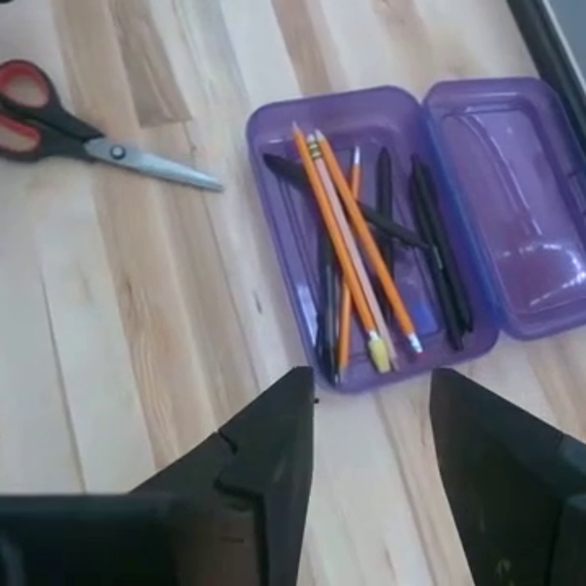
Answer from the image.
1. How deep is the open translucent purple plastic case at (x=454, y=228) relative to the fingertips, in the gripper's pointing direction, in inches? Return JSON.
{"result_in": 11.8}
